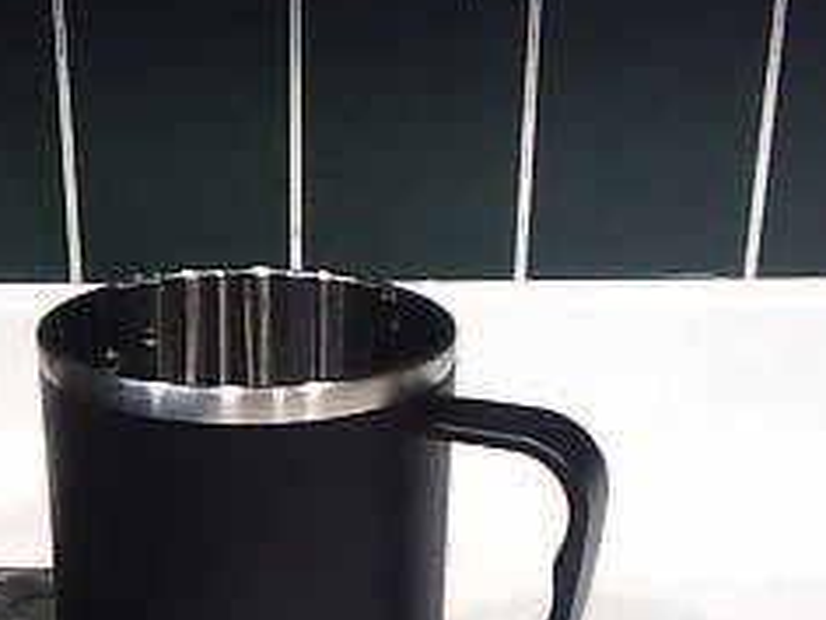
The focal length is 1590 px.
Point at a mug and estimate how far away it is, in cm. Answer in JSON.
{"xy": [257, 597], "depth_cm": 29.7}
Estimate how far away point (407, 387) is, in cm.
29.2
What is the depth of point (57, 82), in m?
0.527
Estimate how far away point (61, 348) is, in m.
0.312
